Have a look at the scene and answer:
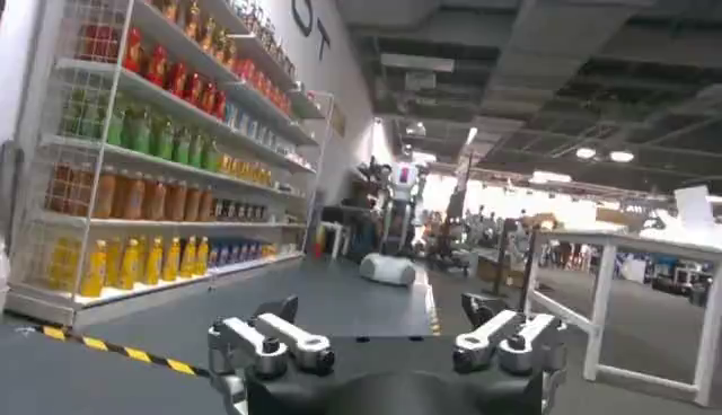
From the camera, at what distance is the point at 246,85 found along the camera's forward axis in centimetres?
246.4

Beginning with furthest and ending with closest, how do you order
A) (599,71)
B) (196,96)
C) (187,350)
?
1. (599,71)
2. (196,96)
3. (187,350)

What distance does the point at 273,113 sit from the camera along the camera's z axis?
3.017 m

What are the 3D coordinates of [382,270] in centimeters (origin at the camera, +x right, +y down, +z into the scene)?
(18.5, 58.1, 395.5)

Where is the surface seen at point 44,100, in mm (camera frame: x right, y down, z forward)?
(-1256, -446, 1447)

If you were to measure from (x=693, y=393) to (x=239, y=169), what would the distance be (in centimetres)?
308.4

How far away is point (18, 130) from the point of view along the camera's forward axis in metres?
1.416

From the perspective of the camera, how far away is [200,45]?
1918 mm

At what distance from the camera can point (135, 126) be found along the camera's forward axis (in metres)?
1.688

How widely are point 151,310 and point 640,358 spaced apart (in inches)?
121.47

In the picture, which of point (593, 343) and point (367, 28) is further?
point (367, 28)

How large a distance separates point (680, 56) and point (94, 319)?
19.795 feet

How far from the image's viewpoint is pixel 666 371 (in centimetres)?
226.0

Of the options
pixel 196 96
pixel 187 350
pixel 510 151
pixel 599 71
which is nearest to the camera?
pixel 187 350

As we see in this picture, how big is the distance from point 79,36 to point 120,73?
29.1cm

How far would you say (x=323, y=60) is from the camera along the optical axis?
16.101 feet

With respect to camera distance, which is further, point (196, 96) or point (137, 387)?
point (196, 96)

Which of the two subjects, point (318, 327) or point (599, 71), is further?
point (599, 71)

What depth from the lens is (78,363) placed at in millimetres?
1232

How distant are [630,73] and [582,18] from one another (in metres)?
1.888

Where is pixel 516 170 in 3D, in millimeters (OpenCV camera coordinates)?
(3048, -891, 7542)

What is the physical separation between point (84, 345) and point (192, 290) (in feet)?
3.117

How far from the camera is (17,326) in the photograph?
1.426 m
